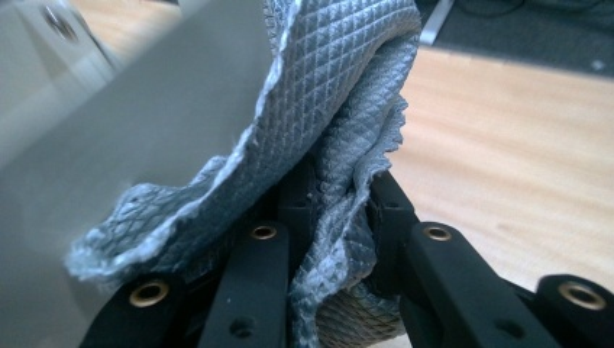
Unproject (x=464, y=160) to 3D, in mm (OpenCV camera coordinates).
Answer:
(117, -11, 231)

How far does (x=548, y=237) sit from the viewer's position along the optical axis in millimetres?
193

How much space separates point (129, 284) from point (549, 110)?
308 mm

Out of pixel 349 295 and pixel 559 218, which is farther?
pixel 559 218

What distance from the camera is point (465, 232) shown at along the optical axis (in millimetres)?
199

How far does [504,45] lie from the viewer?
49.98 inches

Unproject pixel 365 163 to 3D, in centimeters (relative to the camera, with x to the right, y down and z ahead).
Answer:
(1.8, -0.3, 9.3)

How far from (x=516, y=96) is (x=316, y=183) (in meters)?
0.252

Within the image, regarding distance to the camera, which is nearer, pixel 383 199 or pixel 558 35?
pixel 383 199

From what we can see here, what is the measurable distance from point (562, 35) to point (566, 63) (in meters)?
0.187

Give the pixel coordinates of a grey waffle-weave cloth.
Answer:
(341, 87)

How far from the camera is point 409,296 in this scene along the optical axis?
0.074 meters

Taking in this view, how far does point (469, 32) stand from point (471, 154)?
54.48 inches

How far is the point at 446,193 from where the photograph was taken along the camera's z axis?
217 millimetres

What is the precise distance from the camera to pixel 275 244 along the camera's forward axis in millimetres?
70

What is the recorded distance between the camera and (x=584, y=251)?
186mm

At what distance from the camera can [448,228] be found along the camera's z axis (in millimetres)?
75

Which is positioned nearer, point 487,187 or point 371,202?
point 371,202
